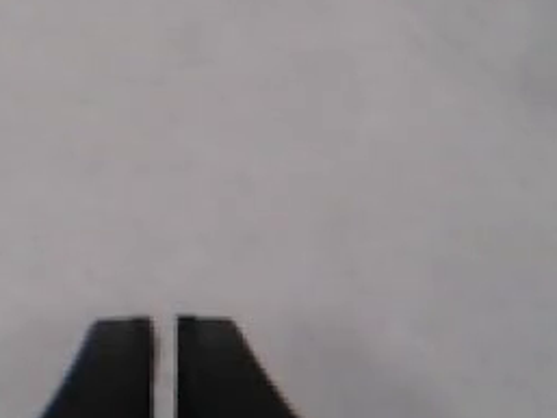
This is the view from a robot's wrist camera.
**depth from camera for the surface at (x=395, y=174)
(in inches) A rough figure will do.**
8 inches

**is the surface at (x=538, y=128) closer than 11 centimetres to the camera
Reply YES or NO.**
NO

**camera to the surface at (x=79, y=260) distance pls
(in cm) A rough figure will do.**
20 centimetres

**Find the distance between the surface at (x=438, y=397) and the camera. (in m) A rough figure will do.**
0.19 metres

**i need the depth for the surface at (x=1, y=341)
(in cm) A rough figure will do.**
20 centimetres

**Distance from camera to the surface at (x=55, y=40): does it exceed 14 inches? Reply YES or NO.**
NO

